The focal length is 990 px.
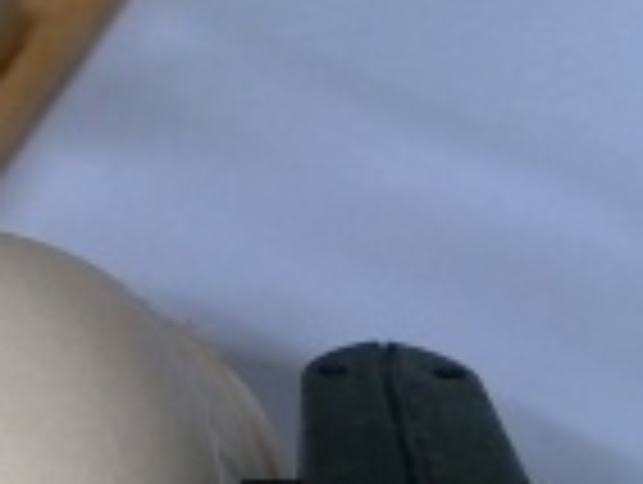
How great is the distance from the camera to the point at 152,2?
0.177m

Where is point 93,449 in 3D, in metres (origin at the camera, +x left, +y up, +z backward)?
(0.019, -0.018, -0.082)

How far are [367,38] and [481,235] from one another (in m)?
0.041

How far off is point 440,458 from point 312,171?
3.45 inches

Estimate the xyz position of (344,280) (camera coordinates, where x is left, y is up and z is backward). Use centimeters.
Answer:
(-0.3, -0.6, -15.6)

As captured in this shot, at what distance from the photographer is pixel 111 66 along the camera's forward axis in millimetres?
171

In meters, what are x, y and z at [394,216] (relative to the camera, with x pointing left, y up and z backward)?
(-0.012, 0.004, -0.161)

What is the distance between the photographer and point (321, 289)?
0.509 feet

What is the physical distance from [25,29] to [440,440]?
10.8 centimetres

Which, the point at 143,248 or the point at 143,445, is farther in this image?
the point at 143,248

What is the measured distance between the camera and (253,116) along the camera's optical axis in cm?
16.8

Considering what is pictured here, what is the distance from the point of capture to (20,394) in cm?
8.4

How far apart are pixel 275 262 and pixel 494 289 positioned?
0.035 meters

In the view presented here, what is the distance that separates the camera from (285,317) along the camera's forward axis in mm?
153

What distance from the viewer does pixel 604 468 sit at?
0.477 feet

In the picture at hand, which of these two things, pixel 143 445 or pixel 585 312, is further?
pixel 585 312

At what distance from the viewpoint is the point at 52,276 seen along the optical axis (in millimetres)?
95

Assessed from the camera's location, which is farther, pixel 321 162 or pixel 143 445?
pixel 321 162

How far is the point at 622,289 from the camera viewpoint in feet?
0.519

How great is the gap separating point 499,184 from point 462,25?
31 mm

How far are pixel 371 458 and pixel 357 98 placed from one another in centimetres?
9.8
